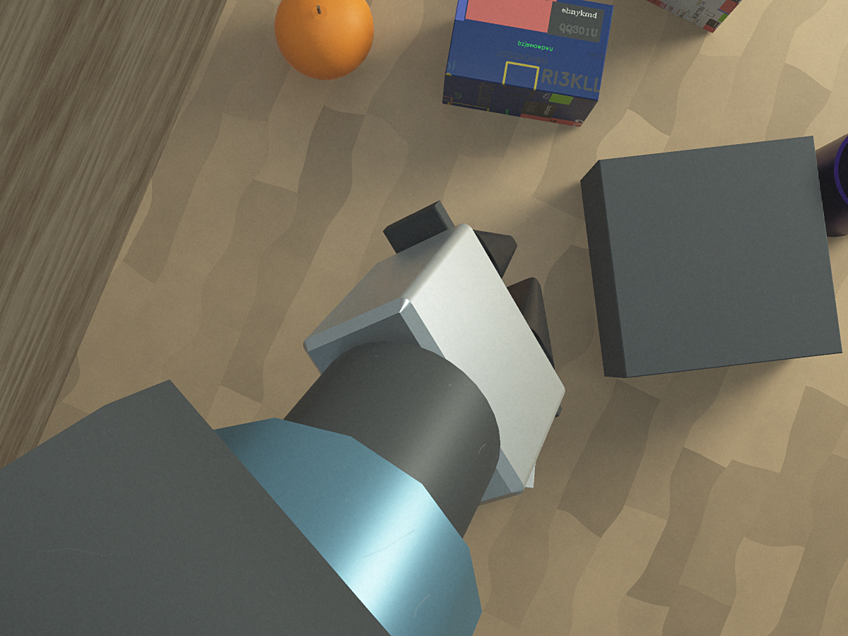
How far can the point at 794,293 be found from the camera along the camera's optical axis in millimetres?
644

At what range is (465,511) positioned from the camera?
0.805ft

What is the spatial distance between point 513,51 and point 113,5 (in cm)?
121.3

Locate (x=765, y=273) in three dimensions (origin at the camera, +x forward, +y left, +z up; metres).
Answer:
(0.645, -0.232, 0.030)

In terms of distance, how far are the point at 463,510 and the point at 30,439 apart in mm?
1531

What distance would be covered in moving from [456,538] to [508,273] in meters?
0.519

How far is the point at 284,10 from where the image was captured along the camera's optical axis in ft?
2.197

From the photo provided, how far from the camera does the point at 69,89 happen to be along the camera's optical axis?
1.637m

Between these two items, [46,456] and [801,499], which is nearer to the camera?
[46,456]

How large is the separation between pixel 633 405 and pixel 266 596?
59.2 centimetres

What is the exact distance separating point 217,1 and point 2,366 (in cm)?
72.7

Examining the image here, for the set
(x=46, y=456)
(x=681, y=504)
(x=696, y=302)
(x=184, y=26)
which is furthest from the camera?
(x=184, y=26)

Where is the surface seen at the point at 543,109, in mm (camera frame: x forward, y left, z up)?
(695, -87, 152)

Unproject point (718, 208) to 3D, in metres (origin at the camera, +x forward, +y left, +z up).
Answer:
(0.647, -0.201, 0.074)

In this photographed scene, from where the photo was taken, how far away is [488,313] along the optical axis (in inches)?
11.95

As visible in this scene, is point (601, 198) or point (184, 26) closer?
point (601, 198)

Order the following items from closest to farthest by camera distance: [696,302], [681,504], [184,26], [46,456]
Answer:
[46,456], [696,302], [681,504], [184,26]

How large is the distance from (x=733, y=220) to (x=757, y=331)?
7.7 cm

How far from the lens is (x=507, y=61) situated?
652 millimetres

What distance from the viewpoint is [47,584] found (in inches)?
5.25

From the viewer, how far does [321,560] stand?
17.5cm

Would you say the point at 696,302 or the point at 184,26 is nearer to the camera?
the point at 696,302

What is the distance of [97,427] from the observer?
15.1 centimetres
